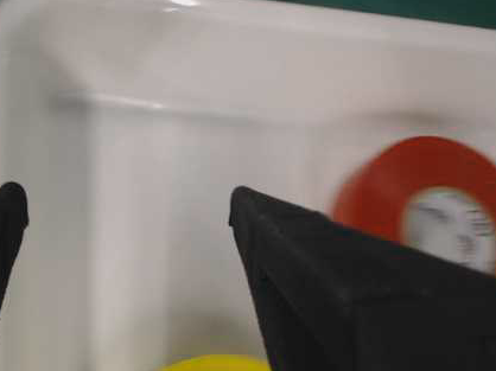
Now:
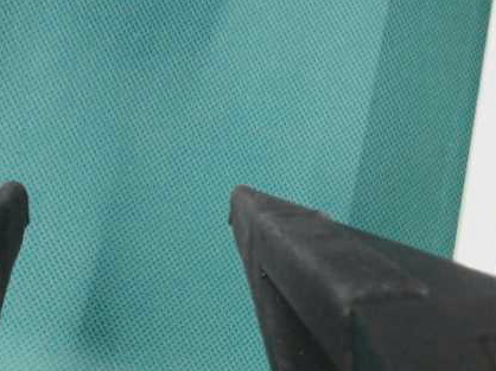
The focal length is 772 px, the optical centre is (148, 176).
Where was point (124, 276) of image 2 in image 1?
out of view
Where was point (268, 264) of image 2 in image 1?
on the gripper
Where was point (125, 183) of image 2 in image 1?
out of view
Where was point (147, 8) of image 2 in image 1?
out of view
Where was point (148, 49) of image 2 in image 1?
out of view
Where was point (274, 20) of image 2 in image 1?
out of view
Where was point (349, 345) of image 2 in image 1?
on the gripper
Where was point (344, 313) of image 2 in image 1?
on the gripper
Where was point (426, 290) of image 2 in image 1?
on the gripper
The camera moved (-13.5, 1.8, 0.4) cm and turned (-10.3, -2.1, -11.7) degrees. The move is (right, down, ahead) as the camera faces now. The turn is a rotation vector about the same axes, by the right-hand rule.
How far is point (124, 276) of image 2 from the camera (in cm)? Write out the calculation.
Match in image 1: out of view, so can't triangulate
Estimated depth ≈ 21.3 cm
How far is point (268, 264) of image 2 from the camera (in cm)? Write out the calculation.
Match in image 1: it moves with the camera, so can't triangulate
Estimated depth ≈ 13.4 cm
